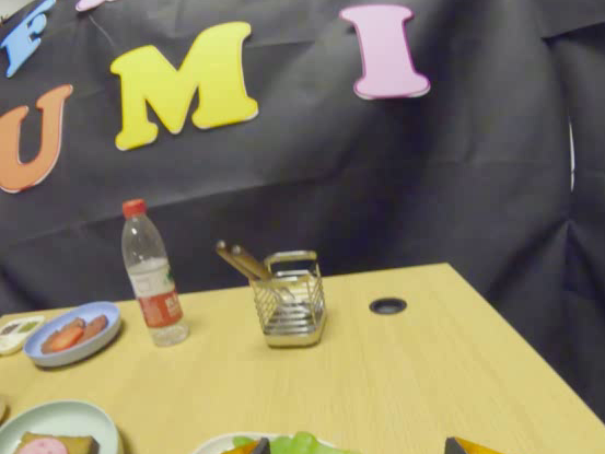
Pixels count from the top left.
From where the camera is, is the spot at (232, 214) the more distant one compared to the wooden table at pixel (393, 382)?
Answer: yes
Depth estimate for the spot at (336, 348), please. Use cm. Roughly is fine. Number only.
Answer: 41
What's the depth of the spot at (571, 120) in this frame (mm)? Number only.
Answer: 602
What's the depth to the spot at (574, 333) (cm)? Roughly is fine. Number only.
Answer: 62
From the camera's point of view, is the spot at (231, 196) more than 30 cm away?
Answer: yes
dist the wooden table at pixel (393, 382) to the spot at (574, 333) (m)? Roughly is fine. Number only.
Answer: 0.64
